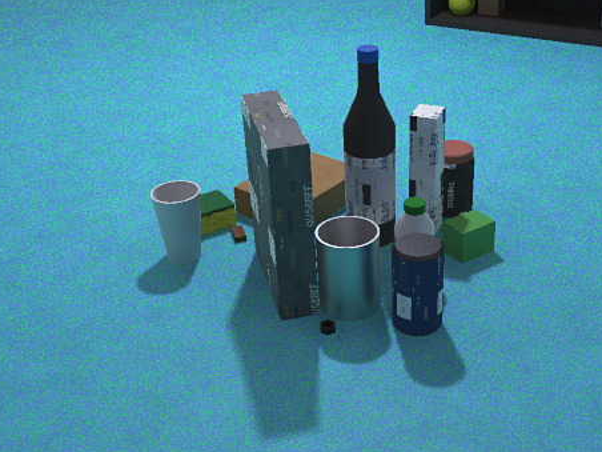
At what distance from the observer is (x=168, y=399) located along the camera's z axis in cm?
103.8

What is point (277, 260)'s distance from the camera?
43.86 inches

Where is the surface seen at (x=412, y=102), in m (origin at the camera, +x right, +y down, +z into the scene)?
(0.234, -0.261, 1.813)

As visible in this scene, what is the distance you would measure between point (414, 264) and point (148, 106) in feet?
3.230

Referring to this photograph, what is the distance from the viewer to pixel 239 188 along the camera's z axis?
1402 millimetres

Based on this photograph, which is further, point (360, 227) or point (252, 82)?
point (252, 82)

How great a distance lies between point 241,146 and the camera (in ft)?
5.456

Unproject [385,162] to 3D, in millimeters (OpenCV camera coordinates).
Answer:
(122, -93, 1246)

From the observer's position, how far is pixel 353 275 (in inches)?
43.94

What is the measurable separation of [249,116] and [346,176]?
205mm

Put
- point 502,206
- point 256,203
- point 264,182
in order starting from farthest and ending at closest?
1. point 502,206
2. point 256,203
3. point 264,182

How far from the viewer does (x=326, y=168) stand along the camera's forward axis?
1.448m

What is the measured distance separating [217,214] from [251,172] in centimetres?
16.8

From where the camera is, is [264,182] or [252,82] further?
[252,82]

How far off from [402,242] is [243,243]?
0.339 meters

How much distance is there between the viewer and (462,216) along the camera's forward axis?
1276mm

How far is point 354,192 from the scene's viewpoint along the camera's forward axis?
1274 mm
